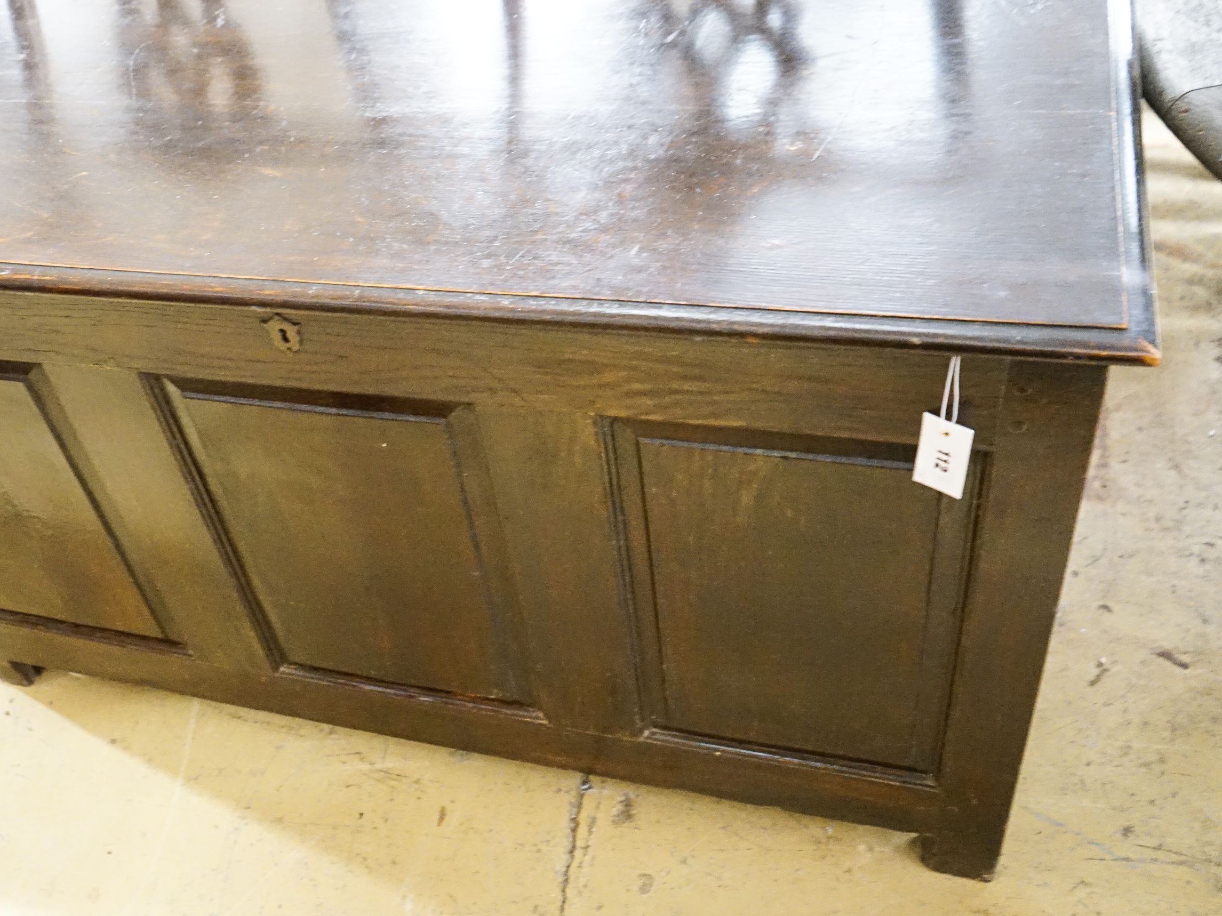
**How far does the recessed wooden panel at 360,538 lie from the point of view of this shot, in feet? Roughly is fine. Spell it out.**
Five feet.

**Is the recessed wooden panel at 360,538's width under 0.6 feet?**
No.

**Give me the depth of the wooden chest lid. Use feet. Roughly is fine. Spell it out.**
Four feet.

